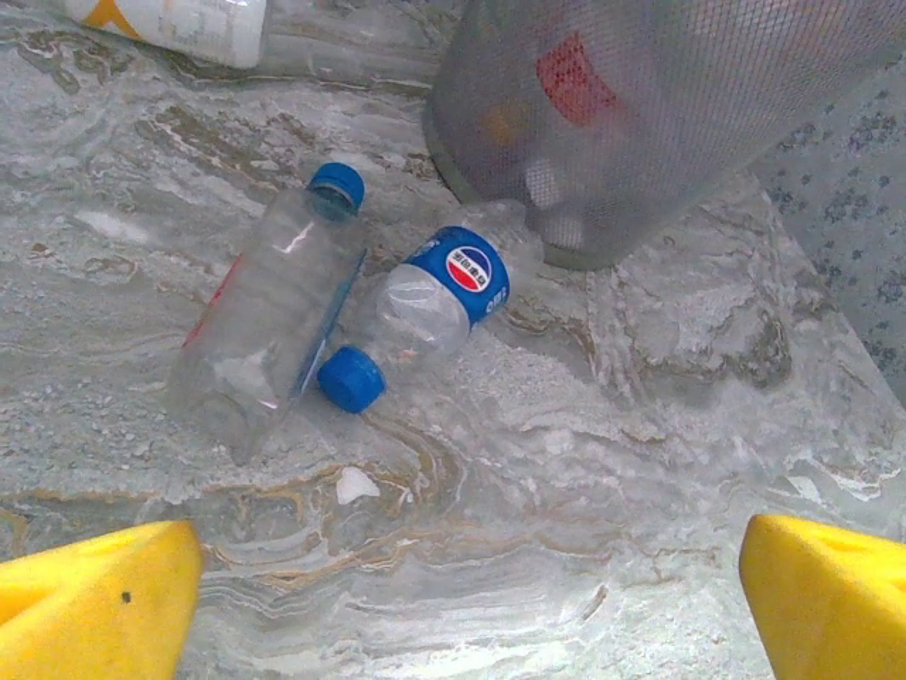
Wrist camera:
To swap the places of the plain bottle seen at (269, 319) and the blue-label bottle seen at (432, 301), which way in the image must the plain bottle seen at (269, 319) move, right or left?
right
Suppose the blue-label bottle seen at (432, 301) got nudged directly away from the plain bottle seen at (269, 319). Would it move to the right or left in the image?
right
